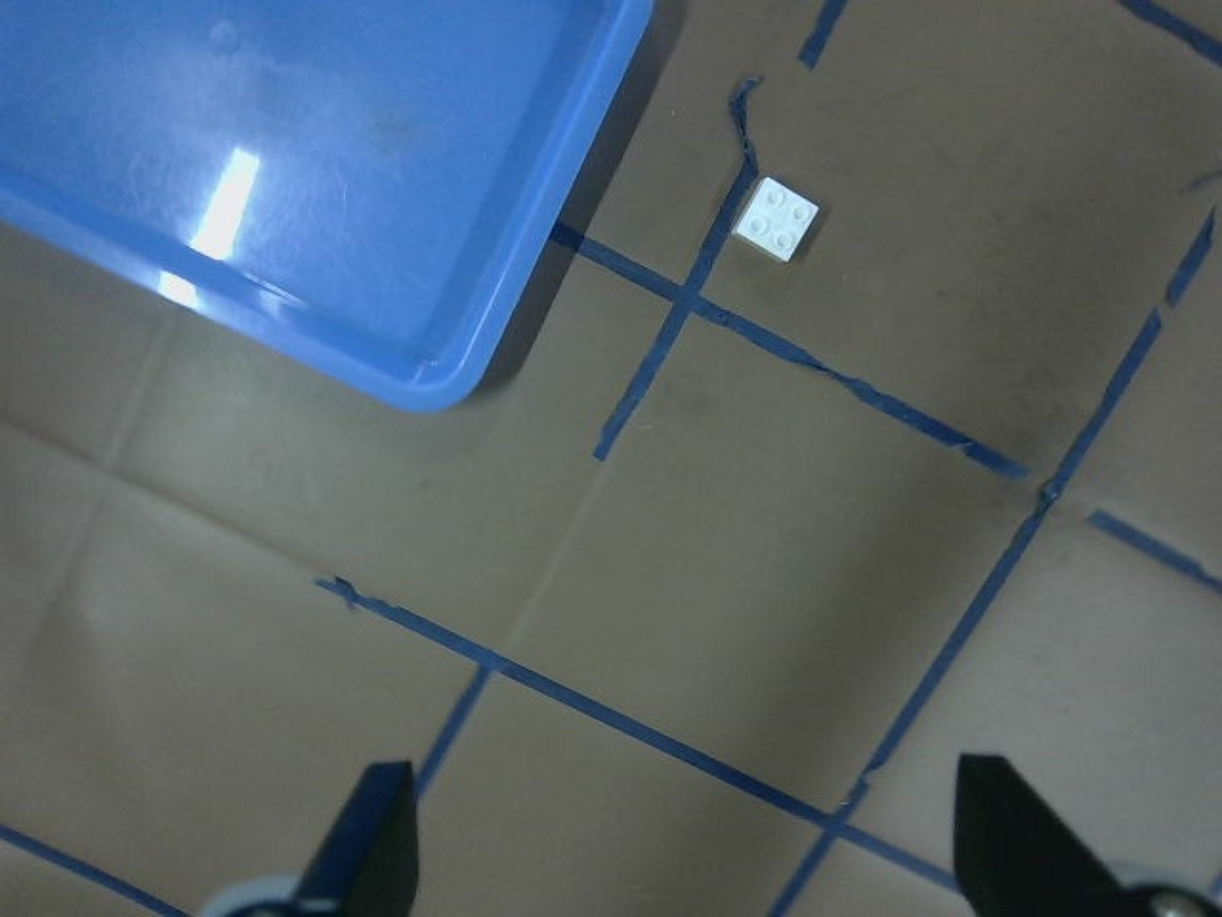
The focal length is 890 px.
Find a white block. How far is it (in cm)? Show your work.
Pixel: (778, 214)
Endpoints: (760, 247), (791, 192)
Apparent size = √((791 - 760)² + (247 - 192)²) = 63 px
Actual size ≈ 3.1 cm
Distance = focal length × actual size / apparent size = 890 × 3.1 / 63 = 43.8 cm
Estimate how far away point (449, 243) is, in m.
0.47
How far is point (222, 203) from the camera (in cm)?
46.9
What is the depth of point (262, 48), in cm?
45.4
